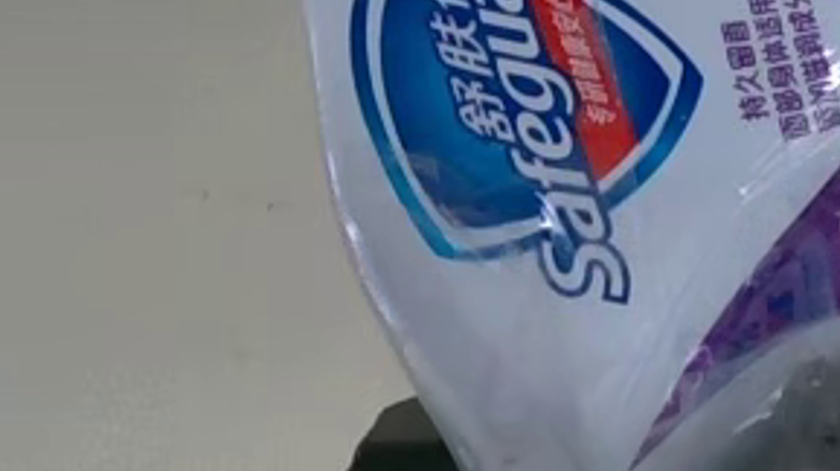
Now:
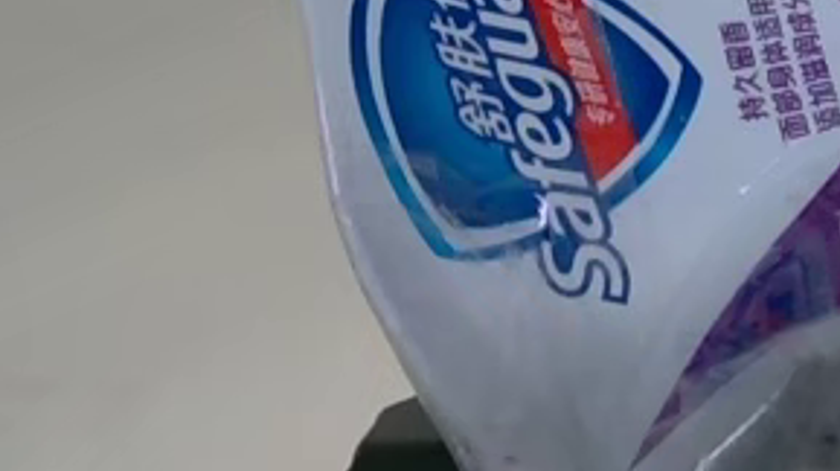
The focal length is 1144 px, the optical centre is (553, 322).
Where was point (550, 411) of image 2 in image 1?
moved
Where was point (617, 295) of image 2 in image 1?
moved
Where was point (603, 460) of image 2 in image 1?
moved
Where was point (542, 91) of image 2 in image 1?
moved
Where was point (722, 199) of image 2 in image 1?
moved
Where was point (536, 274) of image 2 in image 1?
moved
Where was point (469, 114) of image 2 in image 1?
moved
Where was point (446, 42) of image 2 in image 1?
moved
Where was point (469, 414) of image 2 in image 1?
moved
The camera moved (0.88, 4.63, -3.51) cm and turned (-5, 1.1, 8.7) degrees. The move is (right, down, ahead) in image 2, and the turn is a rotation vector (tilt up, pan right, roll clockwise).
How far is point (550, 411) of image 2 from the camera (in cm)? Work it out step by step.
Same point in image 1: it moved, so can't triangulate
Estimated depth ≈ 7.4 cm
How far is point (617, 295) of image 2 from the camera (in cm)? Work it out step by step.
Same point in image 1: it moved, so can't triangulate
Estimated depth ≈ 7.8 cm
